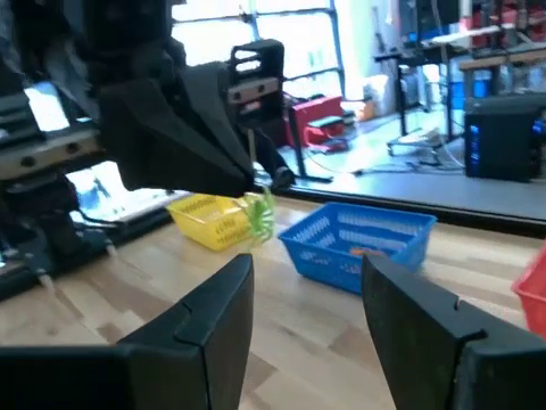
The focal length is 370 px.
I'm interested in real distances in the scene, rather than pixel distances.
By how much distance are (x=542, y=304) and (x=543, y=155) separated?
303.6 centimetres

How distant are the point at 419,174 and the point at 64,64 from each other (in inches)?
128.73

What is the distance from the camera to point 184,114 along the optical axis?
0.636 ft

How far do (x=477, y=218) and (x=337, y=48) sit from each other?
14.504 feet

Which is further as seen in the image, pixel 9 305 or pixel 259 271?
pixel 9 305

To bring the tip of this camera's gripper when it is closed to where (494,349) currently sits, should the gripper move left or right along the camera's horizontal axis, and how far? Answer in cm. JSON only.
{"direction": "right", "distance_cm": 2.2}

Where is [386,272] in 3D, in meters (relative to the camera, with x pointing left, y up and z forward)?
(-0.028, -0.016, 0.090)

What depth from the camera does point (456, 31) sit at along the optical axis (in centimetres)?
323.5

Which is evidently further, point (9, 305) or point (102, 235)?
point (102, 235)

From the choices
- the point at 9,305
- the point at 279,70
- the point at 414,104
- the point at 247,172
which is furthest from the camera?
the point at 414,104

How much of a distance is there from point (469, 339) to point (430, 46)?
3780 millimetres

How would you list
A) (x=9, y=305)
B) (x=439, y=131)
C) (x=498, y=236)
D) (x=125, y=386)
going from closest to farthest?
1. (x=125, y=386)
2. (x=498, y=236)
3. (x=9, y=305)
4. (x=439, y=131)

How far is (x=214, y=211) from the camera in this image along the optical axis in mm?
706

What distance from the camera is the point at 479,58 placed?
2732mm

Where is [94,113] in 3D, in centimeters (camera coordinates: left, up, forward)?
(8.6, 4.4, 17.8)

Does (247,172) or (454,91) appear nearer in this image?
(247,172)

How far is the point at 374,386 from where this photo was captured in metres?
0.290

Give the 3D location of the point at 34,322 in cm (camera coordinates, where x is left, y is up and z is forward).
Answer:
(31.3, -15.5, 48.7)

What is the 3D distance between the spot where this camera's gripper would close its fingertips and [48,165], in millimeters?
157

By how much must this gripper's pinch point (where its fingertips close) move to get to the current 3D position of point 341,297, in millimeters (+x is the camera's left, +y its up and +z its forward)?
(-64, -83, 297)

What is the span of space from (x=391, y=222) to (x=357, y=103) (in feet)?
16.615

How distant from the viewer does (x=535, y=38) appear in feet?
9.778

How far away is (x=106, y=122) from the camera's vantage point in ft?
0.583

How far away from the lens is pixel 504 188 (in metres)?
2.546

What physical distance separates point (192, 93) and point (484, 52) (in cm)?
334.9

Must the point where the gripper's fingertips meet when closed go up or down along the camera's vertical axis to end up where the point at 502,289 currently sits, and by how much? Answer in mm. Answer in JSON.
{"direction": "down", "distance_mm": 66}

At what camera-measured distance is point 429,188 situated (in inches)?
111.62
